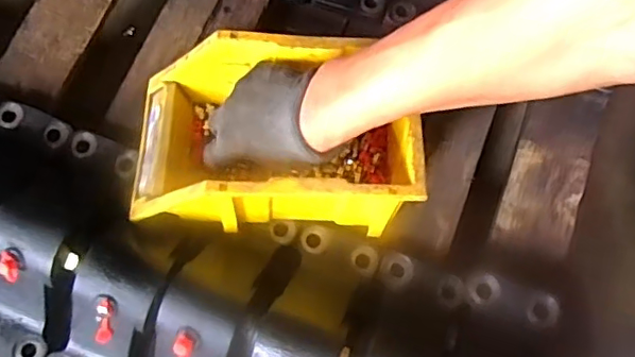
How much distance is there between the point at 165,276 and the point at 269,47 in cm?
21.9

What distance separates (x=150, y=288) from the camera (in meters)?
0.504

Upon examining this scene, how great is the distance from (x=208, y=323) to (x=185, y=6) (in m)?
0.355

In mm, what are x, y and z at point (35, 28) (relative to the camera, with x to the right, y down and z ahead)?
(-311, -165, 652)

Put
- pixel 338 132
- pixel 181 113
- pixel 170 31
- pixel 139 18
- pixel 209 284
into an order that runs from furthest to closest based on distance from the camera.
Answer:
pixel 139 18 > pixel 170 31 > pixel 181 113 > pixel 209 284 > pixel 338 132

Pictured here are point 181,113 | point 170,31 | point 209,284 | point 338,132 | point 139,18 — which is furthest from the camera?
point 139,18

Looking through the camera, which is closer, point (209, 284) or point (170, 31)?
point (209, 284)

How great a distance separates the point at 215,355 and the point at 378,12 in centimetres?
38.4

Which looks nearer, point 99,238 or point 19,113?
point 99,238

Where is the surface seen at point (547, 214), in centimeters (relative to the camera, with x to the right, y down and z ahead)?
(21.8, 3.4, 58.3)

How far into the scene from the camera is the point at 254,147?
1.649ft

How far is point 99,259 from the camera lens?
500 millimetres

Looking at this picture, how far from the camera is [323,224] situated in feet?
1.915

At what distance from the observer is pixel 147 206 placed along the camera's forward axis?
52.6 cm

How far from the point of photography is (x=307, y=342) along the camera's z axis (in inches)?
19.49

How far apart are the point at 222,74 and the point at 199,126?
0.063m

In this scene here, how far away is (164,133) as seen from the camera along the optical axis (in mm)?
564

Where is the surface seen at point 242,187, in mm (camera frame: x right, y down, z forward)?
(-59, 7, 476)

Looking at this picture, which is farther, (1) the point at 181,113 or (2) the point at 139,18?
(2) the point at 139,18

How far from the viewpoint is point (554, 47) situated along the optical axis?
355 millimetres

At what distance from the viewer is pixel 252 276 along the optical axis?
1.815 ft

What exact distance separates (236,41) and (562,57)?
0.930 feet

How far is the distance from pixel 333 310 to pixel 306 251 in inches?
2.41
